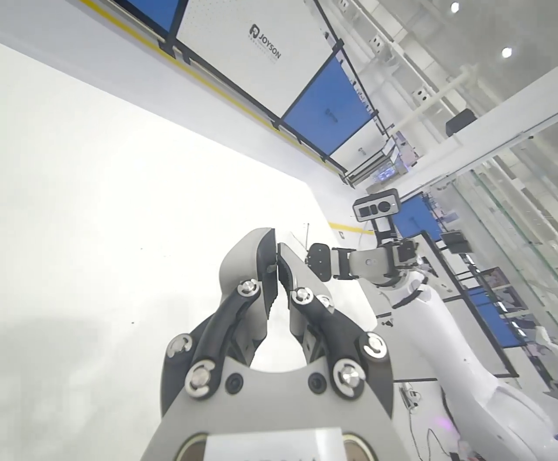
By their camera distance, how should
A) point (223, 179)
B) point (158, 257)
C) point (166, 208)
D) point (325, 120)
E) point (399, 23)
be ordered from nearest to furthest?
point (158, 257), point (166, 208), point (223, 179), point (325, 120), point (399, 23)

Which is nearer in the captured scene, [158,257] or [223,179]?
[158,257]

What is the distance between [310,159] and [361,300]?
291.1 centimetres

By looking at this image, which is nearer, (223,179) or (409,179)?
(223,179)

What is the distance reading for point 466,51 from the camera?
2620mm

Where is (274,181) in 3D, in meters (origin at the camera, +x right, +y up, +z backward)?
(0.004, 0.188, -0.615)

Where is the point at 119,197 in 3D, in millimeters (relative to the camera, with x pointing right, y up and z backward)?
(-213, 64, -272)

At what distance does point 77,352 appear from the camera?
0.592 feet

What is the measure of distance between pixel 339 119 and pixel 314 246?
10.041 ft

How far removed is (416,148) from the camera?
3388mm

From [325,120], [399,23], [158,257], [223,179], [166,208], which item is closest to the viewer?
[158,257]

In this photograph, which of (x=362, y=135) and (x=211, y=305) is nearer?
(x=211, y=305)

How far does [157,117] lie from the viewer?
0.390 metres

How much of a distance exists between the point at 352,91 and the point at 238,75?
138.9 cm

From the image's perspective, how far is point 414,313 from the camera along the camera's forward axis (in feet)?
1.133

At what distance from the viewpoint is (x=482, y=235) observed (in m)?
3.279

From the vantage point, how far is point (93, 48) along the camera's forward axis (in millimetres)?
1136

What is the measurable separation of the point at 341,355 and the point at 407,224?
4173 millimetres

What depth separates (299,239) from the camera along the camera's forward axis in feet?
1.861

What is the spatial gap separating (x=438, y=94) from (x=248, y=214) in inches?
164.28

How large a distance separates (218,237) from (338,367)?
1.083ft

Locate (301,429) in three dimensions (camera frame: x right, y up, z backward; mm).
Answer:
(7, -46, -48)

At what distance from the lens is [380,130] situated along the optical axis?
3.126 meters
